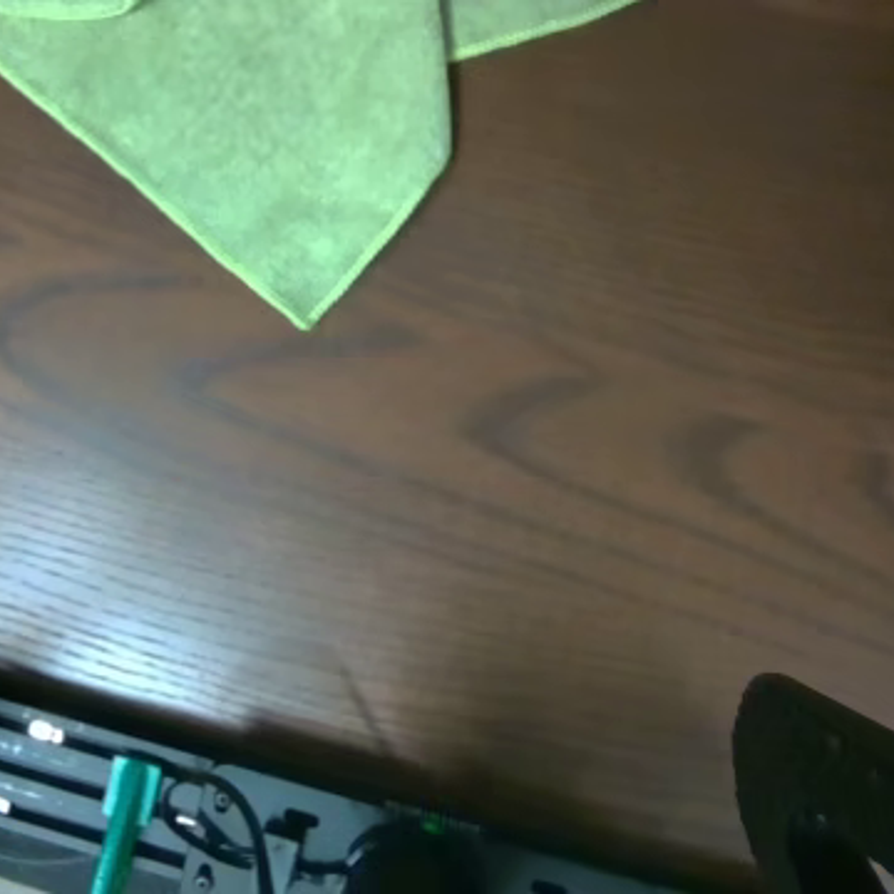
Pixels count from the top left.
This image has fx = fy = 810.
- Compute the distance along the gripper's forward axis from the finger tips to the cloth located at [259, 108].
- approximately 32.4 cm
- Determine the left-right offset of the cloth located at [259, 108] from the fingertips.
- left by 3.6 cm
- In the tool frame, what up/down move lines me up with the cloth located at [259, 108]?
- up by 5.8 cm
